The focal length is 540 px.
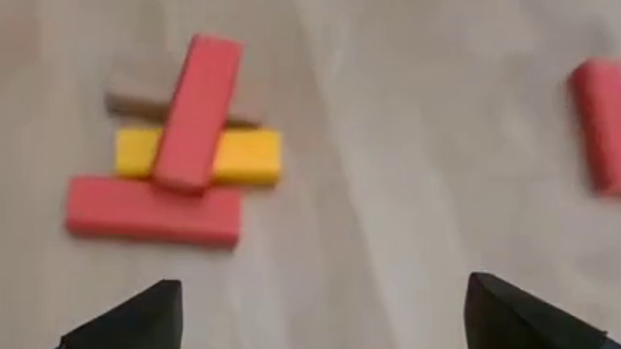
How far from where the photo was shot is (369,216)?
26.0 centimetres

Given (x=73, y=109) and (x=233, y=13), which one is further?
(x=233, y=13)

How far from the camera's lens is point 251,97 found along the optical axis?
261 millimetres

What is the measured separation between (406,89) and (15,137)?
200mm

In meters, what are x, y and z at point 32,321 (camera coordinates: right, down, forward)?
(-0.115, 0.061, 0.205)

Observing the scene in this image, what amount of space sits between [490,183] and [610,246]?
0.218 ft

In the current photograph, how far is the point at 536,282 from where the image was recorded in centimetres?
26.5

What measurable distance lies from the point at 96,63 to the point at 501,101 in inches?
8.54

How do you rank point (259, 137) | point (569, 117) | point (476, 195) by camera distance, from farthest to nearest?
point (569, 117), point (476, 195), point (259, 137)

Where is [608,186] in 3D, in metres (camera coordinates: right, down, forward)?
(0.149, 0.007, 0.288)

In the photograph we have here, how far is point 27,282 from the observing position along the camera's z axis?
0.691 feet

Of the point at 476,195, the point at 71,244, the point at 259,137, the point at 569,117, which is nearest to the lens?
the point at 71,244

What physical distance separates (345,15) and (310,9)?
2.0 cm

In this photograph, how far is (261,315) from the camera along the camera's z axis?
228mm

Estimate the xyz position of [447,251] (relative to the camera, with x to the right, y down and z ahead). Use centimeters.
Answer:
(6.4, 3.7, 26.2)

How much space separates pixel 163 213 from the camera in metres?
0.223

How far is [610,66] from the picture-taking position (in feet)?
1.032

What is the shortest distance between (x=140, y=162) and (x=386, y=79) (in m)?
0.140

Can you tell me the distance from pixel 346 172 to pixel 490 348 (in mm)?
177

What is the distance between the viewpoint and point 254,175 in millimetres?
243

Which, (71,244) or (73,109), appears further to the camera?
(73,109)

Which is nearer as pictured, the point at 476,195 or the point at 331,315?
the point at 331,315

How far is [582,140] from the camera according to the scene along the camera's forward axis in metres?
0.308
